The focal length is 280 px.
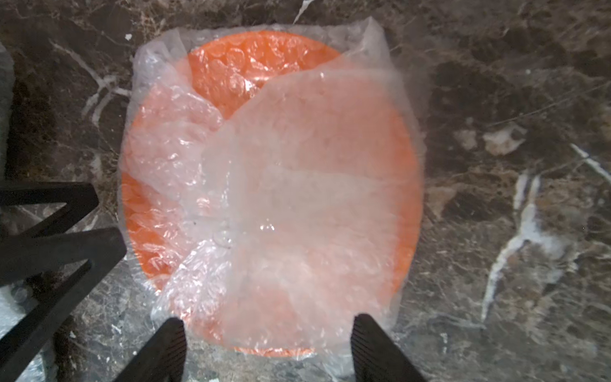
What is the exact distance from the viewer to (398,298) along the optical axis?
0.141 m

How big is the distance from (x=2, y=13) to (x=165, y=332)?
0.725ft

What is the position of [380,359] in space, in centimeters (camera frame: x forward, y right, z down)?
(8.0, 1.9, 4.2)

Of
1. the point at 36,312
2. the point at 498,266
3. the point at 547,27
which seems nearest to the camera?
the point at 36,312

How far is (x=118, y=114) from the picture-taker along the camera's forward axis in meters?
0.153

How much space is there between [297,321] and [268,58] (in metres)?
0.114

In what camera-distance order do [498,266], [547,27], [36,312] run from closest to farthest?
1. [36,312]
2. [547,27]
3. [498,266]

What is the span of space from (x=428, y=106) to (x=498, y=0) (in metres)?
0.049

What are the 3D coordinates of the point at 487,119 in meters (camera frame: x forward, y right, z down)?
(0.139, 0.083, -0.031)

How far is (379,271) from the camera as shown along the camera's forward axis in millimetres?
131

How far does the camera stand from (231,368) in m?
0.176

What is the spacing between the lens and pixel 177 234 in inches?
5.34

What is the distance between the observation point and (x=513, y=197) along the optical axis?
145 millimetres

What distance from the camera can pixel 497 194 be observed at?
0.145m

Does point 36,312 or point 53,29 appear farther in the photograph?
point 53,29

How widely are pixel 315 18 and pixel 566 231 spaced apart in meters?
0.149

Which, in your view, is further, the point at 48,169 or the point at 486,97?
the point at 48,169

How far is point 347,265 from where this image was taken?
0.423 ft

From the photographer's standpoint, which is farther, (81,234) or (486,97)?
(486,97)

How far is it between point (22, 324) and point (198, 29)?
15.1cm

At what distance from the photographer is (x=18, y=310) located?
0.158 metres

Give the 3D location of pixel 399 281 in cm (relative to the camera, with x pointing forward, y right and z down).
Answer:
(13.5, 4.1, 3.7)

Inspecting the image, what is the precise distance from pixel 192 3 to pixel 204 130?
7.4 cm
